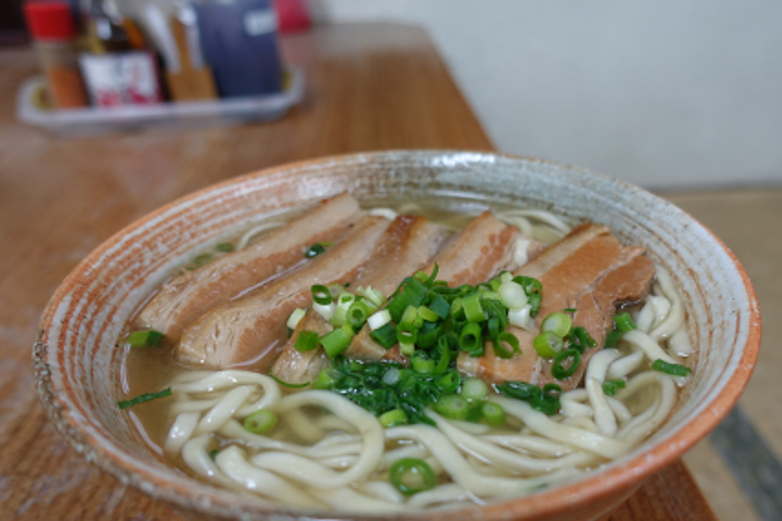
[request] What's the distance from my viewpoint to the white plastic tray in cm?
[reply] 64.6 cm
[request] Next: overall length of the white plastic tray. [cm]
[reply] 24.8 cm
